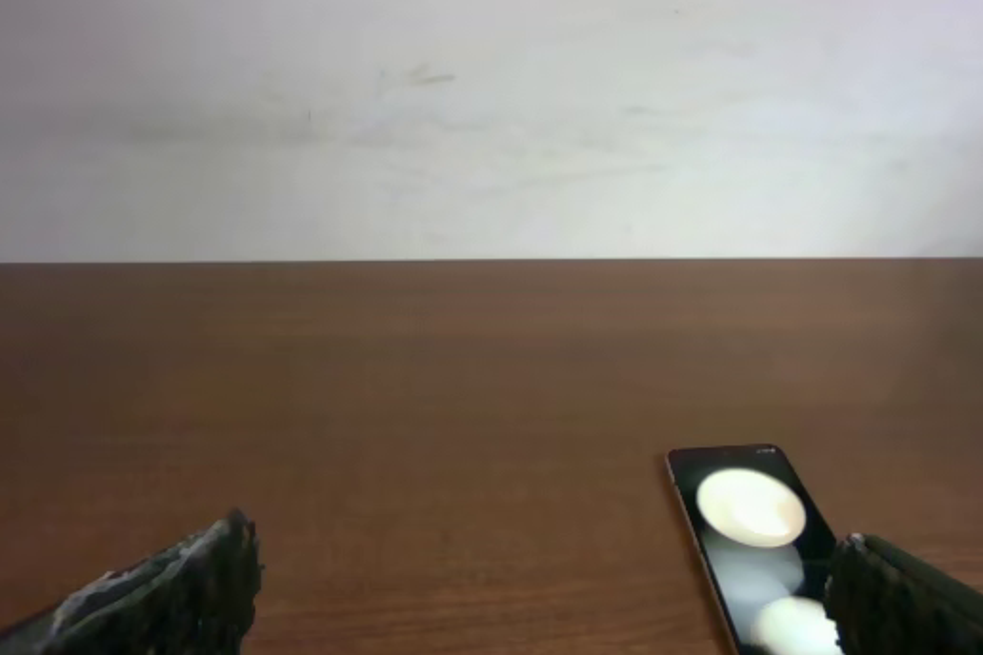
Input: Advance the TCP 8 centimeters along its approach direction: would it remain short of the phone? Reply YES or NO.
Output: YES
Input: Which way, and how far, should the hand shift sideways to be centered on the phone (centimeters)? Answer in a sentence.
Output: For the fingers to line up with the phone, the hand should shift 10.3 centimeters right.
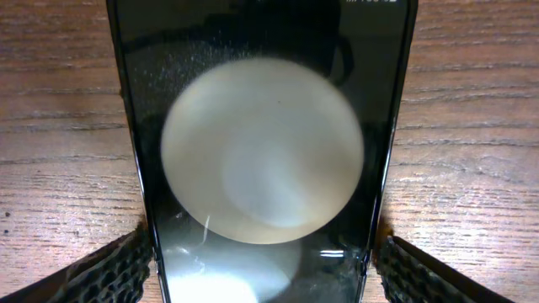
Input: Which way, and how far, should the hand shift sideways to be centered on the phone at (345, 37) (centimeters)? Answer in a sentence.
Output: For the fingers to line up with the phone, the hand should shift 2.0 centimeters right.
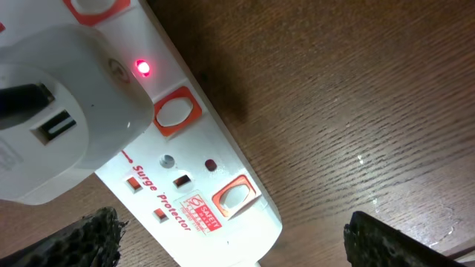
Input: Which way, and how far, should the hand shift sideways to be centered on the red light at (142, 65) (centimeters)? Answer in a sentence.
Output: For the fingers to line up with the red light at (142, 65), the hand should shift 4.0 centimeters left.
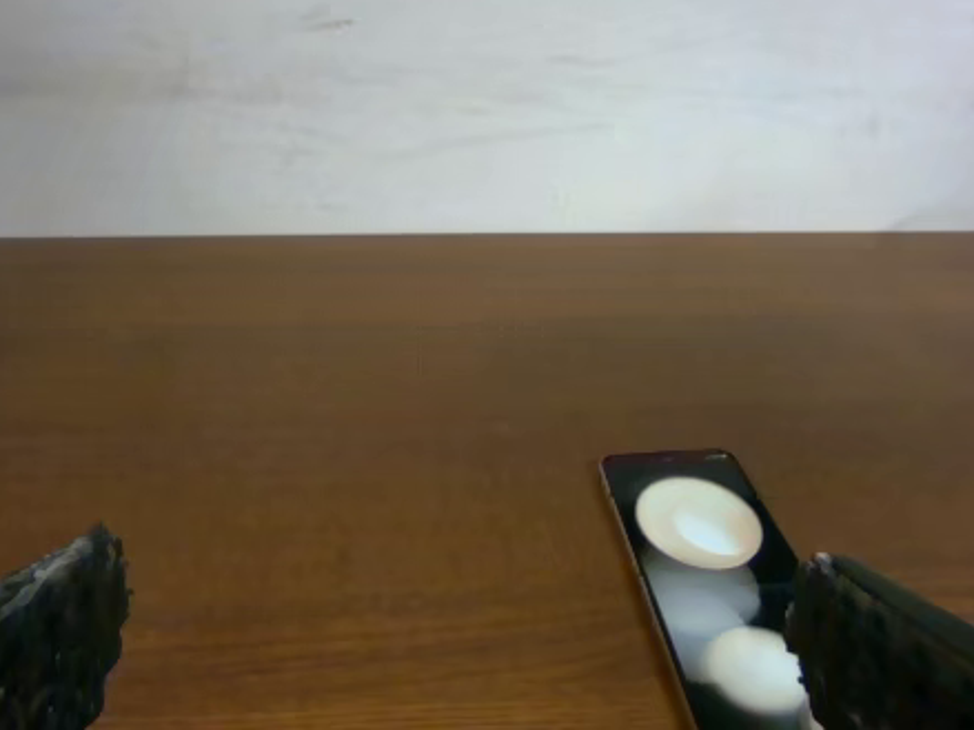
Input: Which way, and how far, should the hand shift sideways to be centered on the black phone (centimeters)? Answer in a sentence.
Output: For the fingers to line up with the black phone, the hand should shift 10.3 centimeters right.
